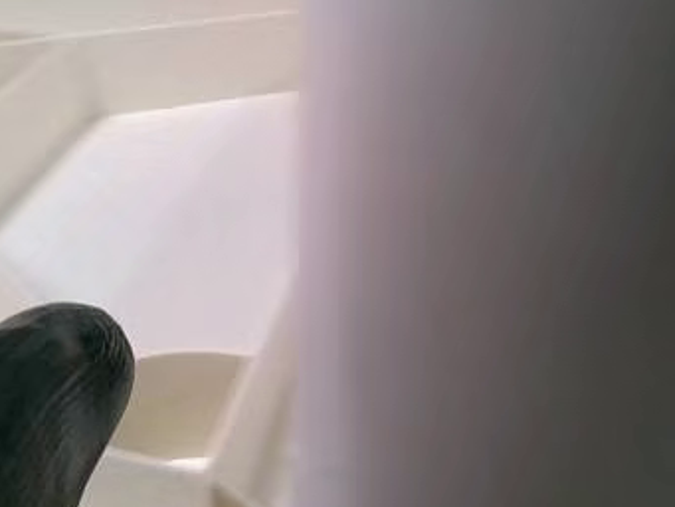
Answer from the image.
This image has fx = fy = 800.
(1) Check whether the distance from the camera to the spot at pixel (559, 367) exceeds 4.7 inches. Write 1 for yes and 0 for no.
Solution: 0
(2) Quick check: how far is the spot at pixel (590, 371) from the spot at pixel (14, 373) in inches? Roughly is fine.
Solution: 2
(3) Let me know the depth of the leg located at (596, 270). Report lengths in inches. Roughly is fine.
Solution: 2
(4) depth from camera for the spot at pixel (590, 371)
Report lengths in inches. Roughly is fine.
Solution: 2
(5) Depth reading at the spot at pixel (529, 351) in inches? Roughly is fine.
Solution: 2
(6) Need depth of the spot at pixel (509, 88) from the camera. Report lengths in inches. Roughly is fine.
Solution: 2
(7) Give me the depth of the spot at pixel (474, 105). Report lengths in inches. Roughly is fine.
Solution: 2
